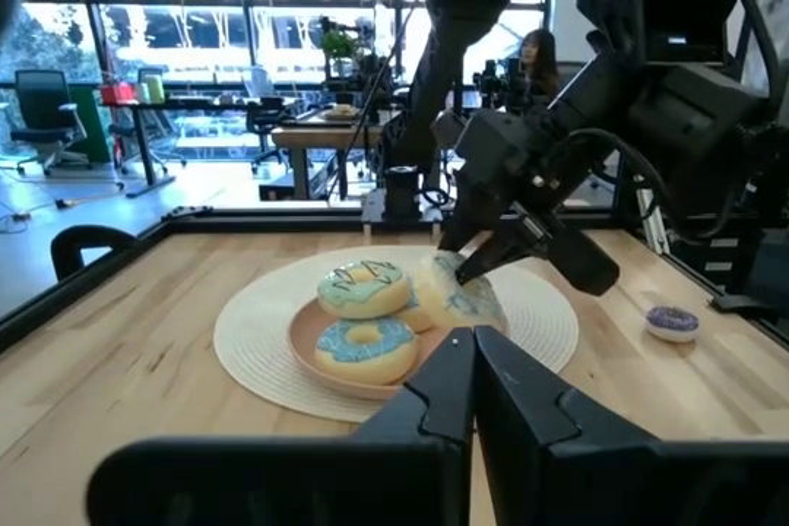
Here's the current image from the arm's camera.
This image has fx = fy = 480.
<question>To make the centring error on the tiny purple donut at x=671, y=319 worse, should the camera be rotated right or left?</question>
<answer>left</answer>
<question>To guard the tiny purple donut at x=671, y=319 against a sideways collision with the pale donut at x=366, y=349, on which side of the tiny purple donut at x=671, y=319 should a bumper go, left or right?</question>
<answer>left</answer>
